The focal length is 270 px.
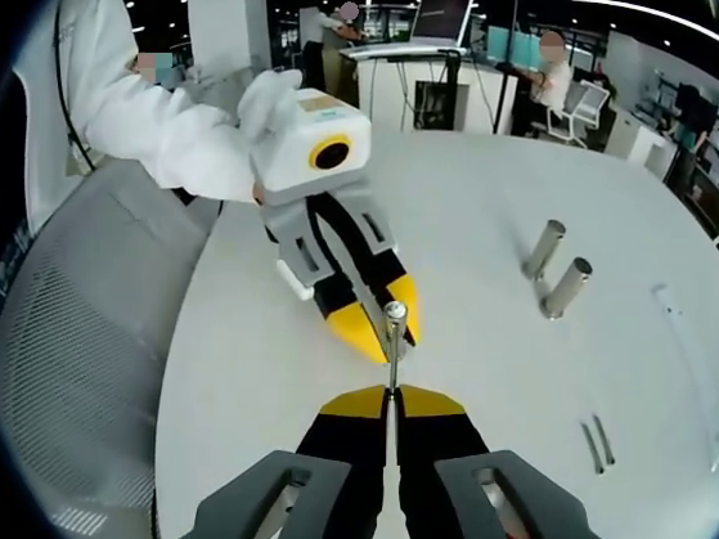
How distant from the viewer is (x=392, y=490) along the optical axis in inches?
5.17

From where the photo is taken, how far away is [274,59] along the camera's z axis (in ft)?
11.968

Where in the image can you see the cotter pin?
(394, 353)

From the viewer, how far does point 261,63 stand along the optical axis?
3.441 m

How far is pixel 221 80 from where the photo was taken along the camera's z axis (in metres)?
3.061

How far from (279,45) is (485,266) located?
5.309 m

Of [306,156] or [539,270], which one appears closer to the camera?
[306,156]

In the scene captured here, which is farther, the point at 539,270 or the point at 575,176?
the point at 575,176

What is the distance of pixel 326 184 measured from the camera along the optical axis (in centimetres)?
17.7

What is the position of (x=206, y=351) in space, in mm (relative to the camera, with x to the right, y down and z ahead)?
(-136, 72, 205)

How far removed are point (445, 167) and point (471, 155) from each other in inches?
3.13

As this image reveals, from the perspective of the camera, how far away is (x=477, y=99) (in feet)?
5.203

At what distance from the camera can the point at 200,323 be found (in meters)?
0.225

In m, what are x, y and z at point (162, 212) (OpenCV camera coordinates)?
(-0.233, -0.065, 0.255)

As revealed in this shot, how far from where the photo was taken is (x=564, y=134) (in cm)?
178.0

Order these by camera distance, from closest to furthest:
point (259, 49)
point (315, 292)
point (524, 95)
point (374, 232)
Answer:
point (315, 292)
point (374, 232)
point (524, 95)
point (259, 49)

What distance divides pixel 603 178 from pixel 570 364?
1.639 feet

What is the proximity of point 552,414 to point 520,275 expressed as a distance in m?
0.140
